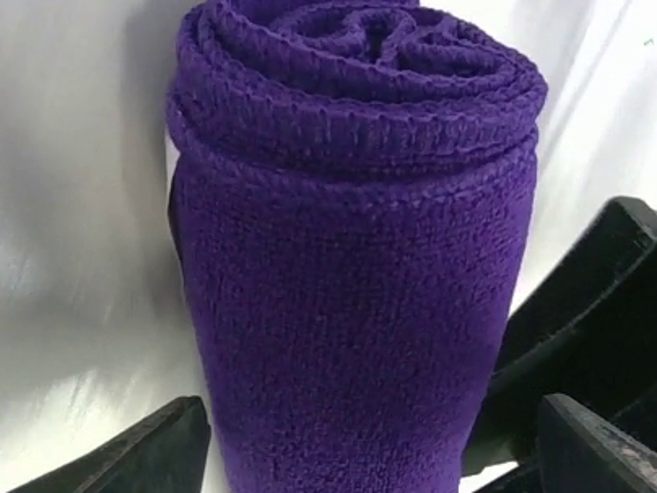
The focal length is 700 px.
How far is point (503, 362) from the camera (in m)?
0.20
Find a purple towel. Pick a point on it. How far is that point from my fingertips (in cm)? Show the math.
Where the fingertips would meet: at (369, 409), depth ≈ 14.9 cm
Purple towel: at (355, 108), depth ≈ 10.2 cm
Forward = object depth - fingertip depth = 10.2 - 14.9 = -4.7 cm
Right of the fingertips ≈ -0.1 cm
Down from the fingertips ≈ -5.0 cm
Distance = sqrt(forward^2 + right^2 + down^2) = sqrt((-4.7)^2 + (-0.1)^2 + (-5.0)^2) = 6.9 cm
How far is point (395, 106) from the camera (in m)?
0.10
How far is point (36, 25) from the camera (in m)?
0.11
